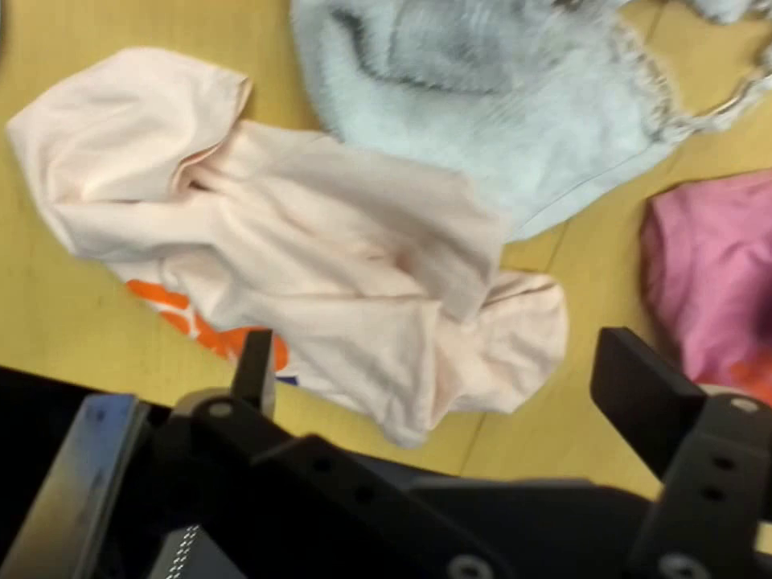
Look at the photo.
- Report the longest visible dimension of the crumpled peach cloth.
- 36.1 cm
